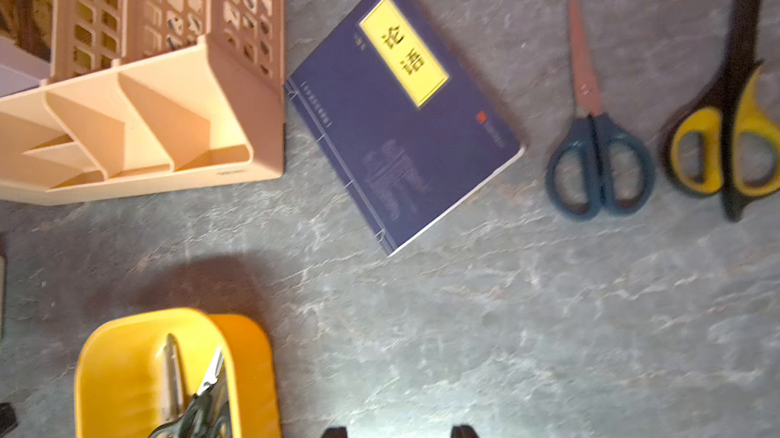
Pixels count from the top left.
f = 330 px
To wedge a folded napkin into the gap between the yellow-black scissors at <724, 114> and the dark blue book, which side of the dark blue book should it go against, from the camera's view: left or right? right
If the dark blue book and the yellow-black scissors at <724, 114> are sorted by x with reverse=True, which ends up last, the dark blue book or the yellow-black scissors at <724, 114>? the dark blue book
